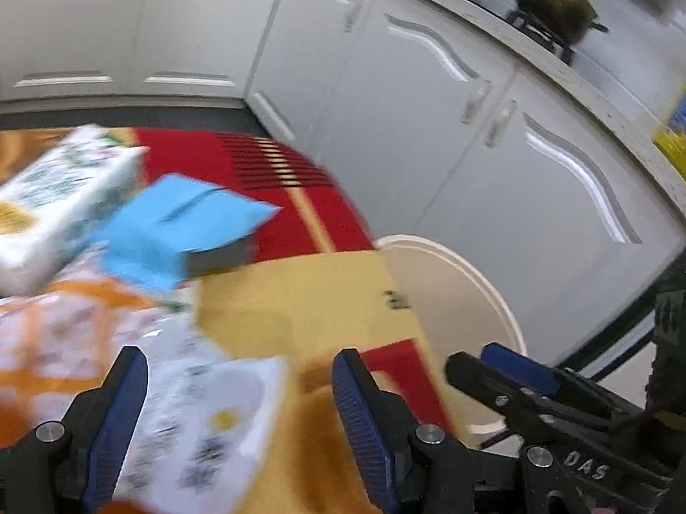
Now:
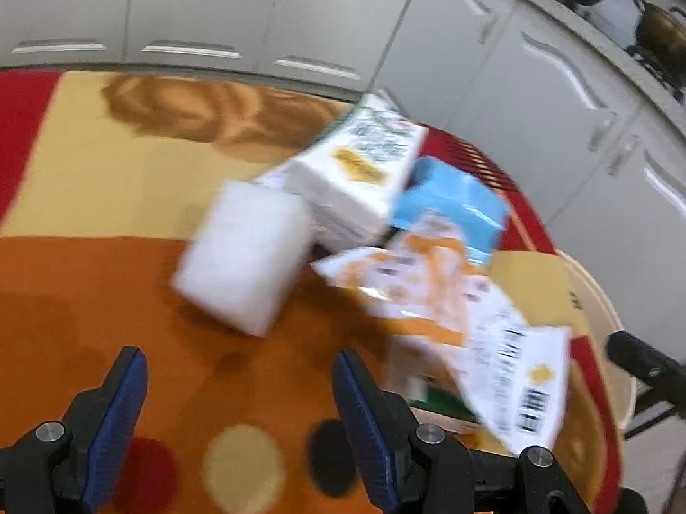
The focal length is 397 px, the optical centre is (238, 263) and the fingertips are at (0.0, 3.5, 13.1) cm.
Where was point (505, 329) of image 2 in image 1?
[185, 367]
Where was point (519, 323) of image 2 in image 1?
[212, 357]
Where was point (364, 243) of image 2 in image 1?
[11, 292]
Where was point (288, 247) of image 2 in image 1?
out of view
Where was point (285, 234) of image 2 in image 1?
out of view
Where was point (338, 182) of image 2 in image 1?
out of view
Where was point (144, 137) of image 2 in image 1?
out of view
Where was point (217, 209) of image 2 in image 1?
out of view
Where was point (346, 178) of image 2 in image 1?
out of view
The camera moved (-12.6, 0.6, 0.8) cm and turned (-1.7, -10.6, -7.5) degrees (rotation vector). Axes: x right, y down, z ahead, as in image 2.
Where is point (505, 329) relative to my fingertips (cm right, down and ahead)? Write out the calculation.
In image 1: (185, 367)
Lens distortion: too large to triangulate
Estimated depth ≈ 15.9 cm
Right of the camera ≈ 12.9 cm
Down from the camera ≈ 3.2 cm
Offset = (right, down, depth) - fingertips = (12.9, 3.2, 15.9) - (0.0, 3.5, 13.1) = (12.9, -0.3, 2.8) cm
Between the fingers? no
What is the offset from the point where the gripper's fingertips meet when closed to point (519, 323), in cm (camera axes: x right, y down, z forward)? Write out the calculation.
In image 1: (212, 357)
Lens distortion: too large to triangulate
Estimated depth ≈ 16.0 cm
Right of the camera ≈ 14.1 cm
Down from the camera ≈ 3.0 cm
Offset = (right, down, depth) - fingertips = (14.1, 3.0, 16.0) - (0.0, 3.5, 13.1) = (14.1, -0.5, 2.9) cm
Between the fingers? no
